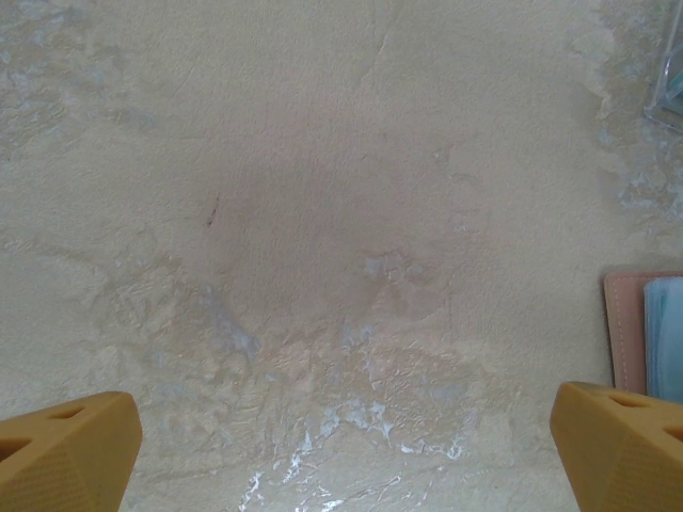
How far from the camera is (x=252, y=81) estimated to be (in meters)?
0.188

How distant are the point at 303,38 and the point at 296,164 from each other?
2.42 inches

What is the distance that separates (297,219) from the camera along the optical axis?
18.2 centimetres

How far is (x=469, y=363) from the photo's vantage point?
0.182m

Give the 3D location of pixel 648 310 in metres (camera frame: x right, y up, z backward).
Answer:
(0.140, -0.026, -0.185)

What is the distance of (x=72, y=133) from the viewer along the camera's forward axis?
17.7 centimetres

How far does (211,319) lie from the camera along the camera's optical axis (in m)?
0.173

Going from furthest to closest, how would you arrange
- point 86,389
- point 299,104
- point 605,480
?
point 299,104 → point 86,389 → point 605,480

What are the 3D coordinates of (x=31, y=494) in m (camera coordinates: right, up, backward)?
(-0.047, -0.037, -0.064)

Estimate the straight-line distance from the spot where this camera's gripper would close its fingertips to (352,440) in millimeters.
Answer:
90

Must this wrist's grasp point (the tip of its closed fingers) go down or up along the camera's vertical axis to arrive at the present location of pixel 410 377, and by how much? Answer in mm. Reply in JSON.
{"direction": "down", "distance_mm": 19}

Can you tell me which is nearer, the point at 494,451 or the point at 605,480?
the point at 605,480

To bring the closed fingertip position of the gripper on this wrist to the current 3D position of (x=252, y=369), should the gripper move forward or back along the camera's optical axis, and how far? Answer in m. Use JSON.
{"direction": "forward", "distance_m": 0.078}

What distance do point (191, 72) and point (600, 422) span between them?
19.4 cm

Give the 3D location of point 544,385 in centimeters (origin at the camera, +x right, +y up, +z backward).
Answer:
(9.2, -5.9, -18.4)

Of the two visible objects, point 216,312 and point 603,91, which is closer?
point 216,312

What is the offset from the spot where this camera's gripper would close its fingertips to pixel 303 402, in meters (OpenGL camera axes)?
(-0.015, -0.028, -0.078)

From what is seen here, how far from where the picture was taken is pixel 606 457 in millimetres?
76

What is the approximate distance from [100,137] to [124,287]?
0.217 feet

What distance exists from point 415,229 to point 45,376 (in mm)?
164

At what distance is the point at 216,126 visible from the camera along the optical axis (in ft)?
0.602

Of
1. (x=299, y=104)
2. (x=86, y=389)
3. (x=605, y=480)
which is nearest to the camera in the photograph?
(x=605, y=480)

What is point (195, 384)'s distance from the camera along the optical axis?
169mm

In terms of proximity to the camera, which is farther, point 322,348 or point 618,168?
point 618,168

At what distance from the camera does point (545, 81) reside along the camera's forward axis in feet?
0.670

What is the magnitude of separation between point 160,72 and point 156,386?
5.35 inches

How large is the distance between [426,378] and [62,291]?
15.5 cm
